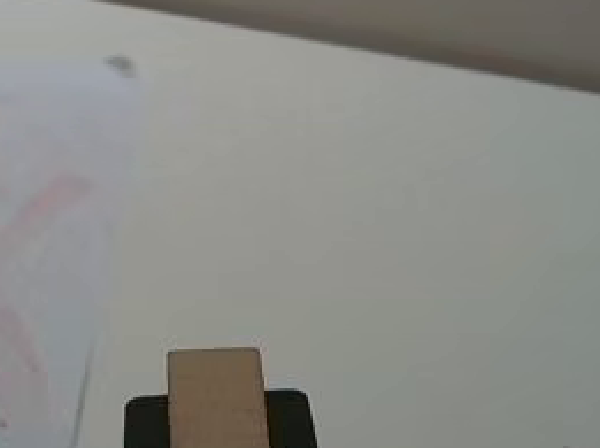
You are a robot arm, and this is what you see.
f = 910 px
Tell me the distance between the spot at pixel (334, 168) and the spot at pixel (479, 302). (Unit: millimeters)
around 70 mm
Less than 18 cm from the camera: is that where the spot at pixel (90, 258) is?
no
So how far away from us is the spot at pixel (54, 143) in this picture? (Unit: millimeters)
around 318 mm
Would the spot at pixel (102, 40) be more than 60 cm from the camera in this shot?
no
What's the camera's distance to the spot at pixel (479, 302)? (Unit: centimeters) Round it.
around 29 cm
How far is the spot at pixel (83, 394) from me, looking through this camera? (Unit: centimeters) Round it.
around 25 cm
